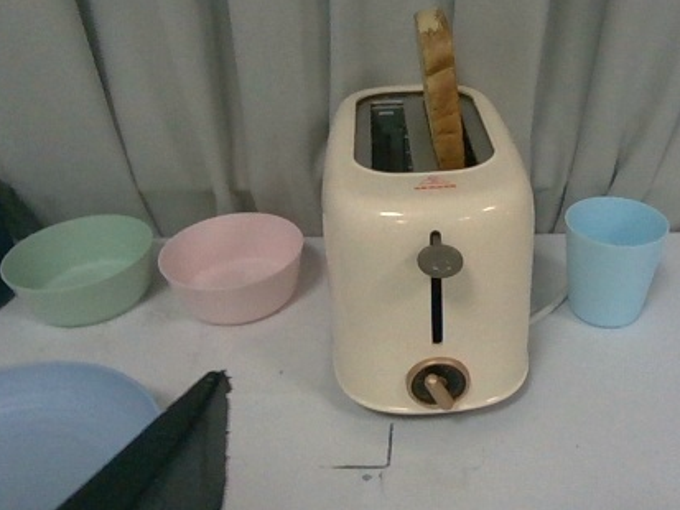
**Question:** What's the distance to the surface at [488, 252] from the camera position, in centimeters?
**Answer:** 35.3cm

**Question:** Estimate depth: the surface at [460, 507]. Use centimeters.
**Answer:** 36.2cm

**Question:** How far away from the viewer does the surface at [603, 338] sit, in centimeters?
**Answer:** 47.5cm

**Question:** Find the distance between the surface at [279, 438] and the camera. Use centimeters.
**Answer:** 42.1cm

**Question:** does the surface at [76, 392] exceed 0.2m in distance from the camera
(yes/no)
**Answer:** yes

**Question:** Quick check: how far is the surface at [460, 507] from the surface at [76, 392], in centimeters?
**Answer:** 25.2cm

